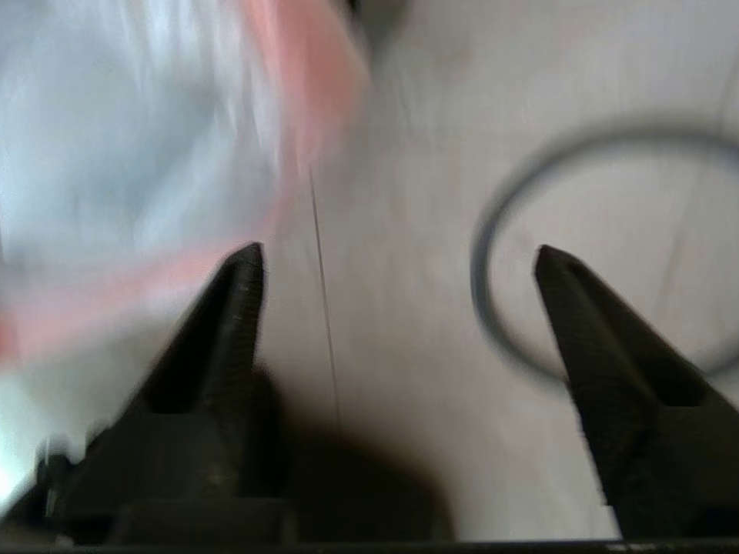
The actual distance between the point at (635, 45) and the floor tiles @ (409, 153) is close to 15.9 centimetres.
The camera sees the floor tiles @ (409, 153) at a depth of 37.2 centimetres.
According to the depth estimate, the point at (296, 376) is 54.8 centimetres from the camera.
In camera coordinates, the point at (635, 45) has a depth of 29.9 centimetres.
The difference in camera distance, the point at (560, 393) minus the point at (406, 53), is 15.2 centimetres.
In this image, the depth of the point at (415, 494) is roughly 59.8 centimetres.
